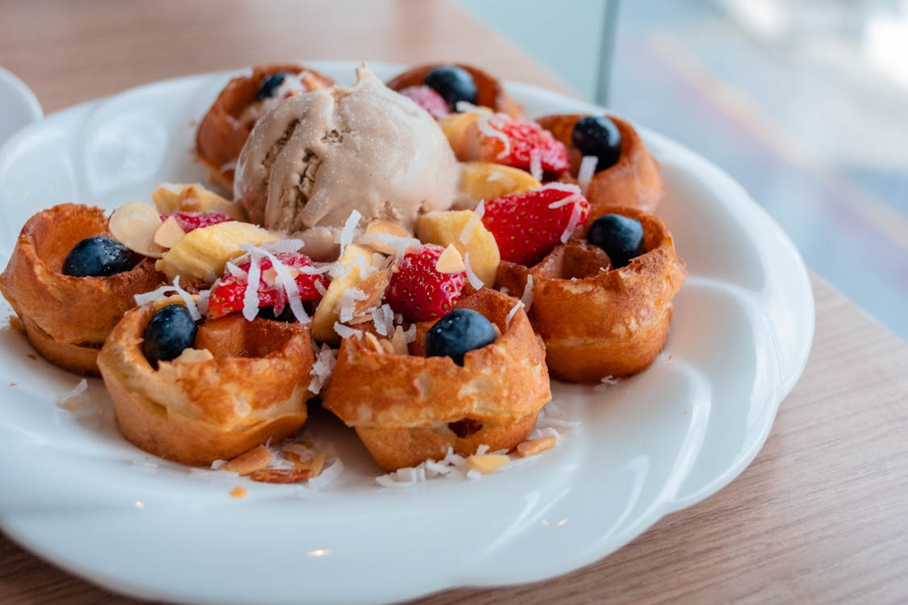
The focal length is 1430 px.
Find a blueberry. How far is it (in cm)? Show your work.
Location: (98, 259)
Edge pixels: (63, 261), (135, 255)
Apparent span = √((135 - 63)² + (261 - 255)²) = 72 px
Physical span ≈ 1.8 cm
Depth = focal length · physical span / apparent span = 1430 · 1.8 / 72 = 35.8 cm
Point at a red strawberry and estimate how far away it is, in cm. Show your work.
Location: (267, 286)
Edge pixels: (208, 301), (324, 275)
Apparent span = √((324 - 208)² + (301 - 275)²) = 119 px
Physical span ≈ 2.8 cm
Depth = focal length · physical span / apparent span = 1430 · 2.8 / 119 = 33.6 cm
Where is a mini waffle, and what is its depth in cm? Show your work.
Location: (209, 386)
Edge pixels: (110, 394), (309, 379)
Apparent span = √((309 - 110)² + (394 - 379)²) = 200 px
Physical span ≈ 4.5 cm
Depth = focal length · physical span / apparent span = 1430 · 4.5 / 200 = 32.2 cm
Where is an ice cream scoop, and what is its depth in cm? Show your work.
Location: (345, 160)
Edge pixels: (236, 173), (450, 150)
Apparent span = √((450 - 236)² + (173 - 150)²) = 215 px
Physical span ≈ 5.6 cm
Depth = focal length · physical span / apparent span = 1430 · 5.6 / 215 = 37.2 cm
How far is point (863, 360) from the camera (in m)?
0.387
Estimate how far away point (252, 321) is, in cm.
33.9
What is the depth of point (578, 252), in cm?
36.6
